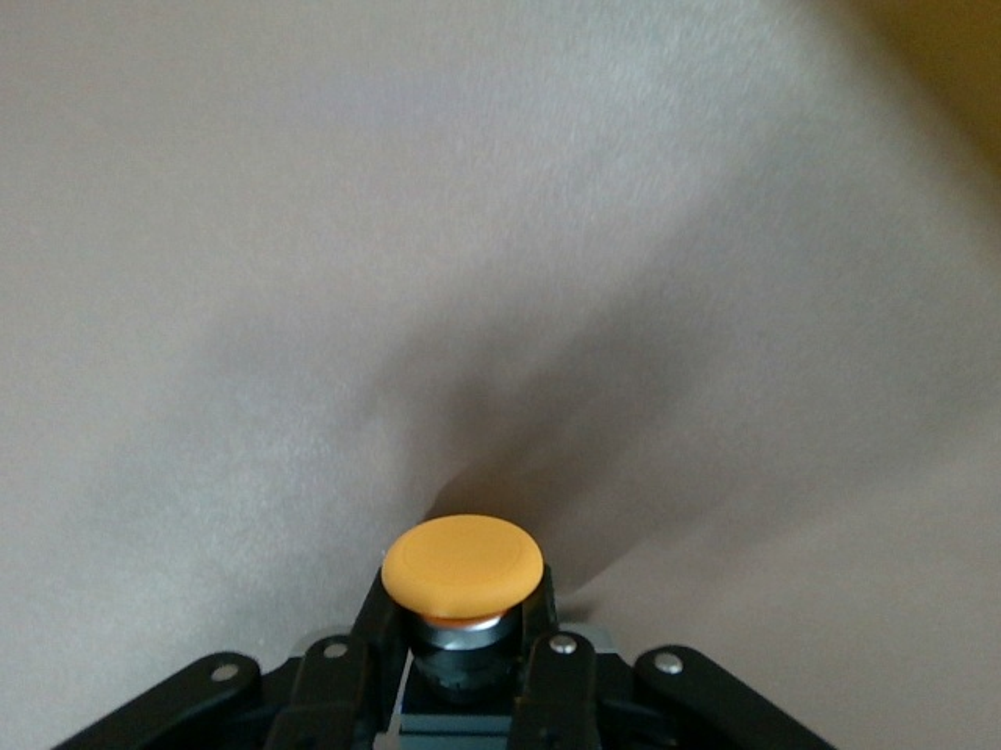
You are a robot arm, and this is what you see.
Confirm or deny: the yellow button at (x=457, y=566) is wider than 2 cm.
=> Yes
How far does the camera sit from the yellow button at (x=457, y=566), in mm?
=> 144 mm.
